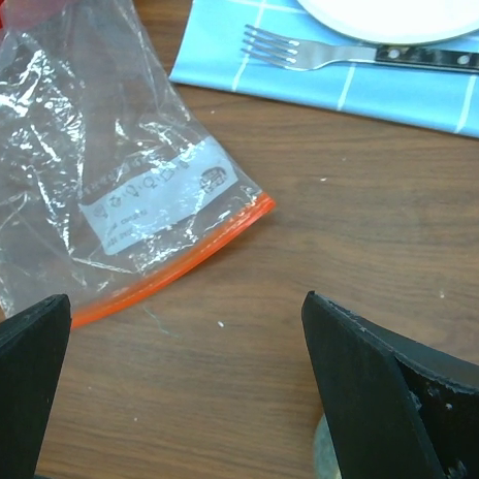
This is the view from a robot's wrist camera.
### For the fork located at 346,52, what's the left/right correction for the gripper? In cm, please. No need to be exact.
12 to the right

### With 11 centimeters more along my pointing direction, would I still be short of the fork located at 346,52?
yes

